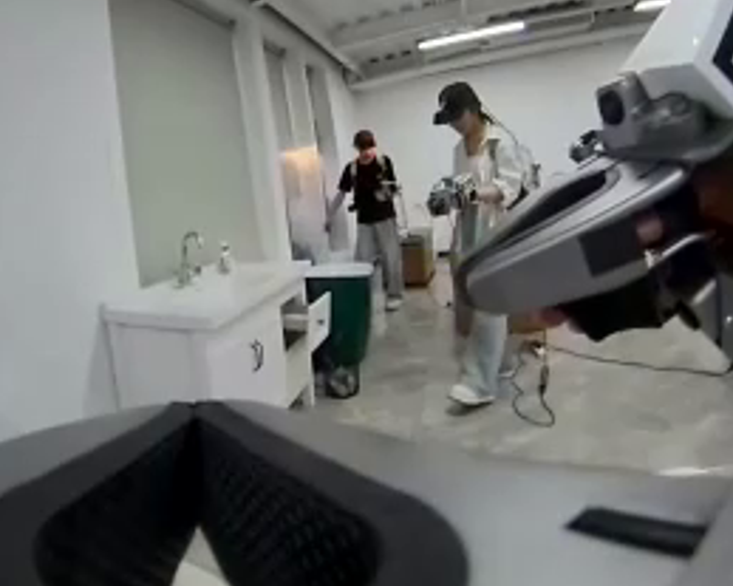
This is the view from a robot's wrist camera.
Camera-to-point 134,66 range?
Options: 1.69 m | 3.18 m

1.69 m

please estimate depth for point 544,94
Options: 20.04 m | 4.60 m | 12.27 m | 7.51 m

4.60 m

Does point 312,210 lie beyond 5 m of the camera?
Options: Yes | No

No

